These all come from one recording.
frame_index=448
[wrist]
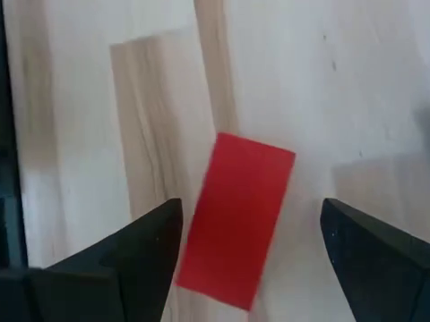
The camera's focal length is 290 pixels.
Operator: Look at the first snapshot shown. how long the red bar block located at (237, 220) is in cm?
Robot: 5.8 centimeters
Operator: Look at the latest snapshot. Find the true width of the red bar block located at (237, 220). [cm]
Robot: 2.9 centimeters
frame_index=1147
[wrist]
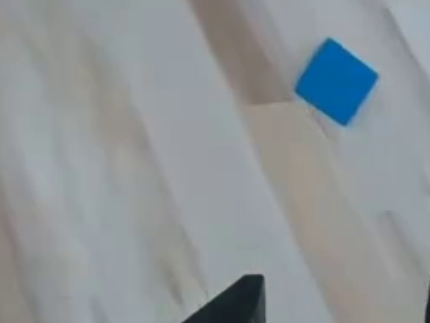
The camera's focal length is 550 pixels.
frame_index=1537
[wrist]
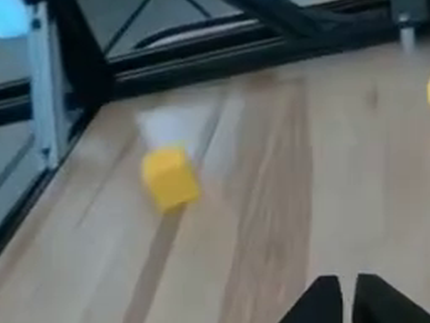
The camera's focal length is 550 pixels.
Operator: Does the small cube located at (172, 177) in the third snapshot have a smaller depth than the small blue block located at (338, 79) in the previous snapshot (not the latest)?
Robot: nope
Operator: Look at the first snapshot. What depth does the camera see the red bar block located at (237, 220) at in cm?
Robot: 10.4 centimeters
